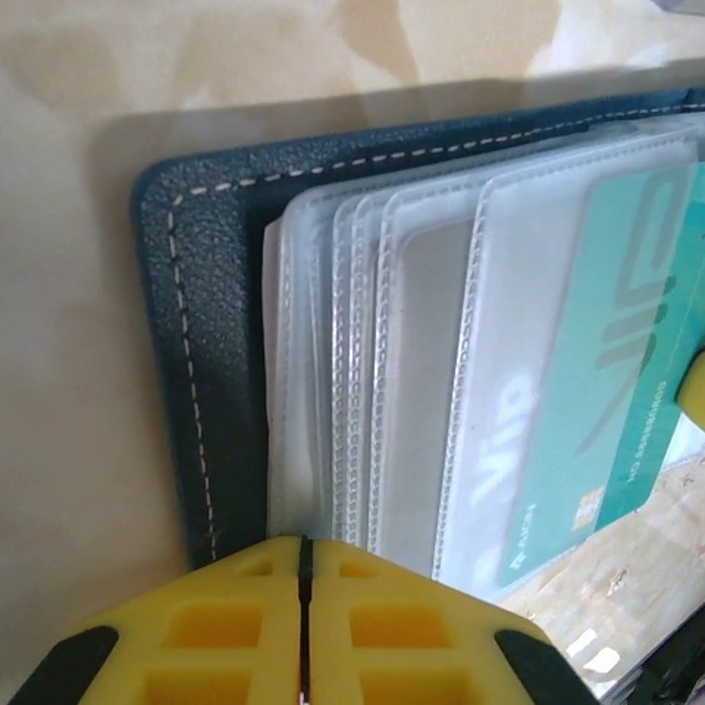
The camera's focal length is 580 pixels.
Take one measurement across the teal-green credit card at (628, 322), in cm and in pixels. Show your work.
Physical span: about 8.6 cm
Edges: (542, 564), (684, 168)
Apparent span = sqrt((684 - 542)^2 + (564 - 168)^2) = 421 px
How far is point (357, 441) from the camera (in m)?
0.080
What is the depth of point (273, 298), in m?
0.068
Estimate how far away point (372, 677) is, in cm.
5.7
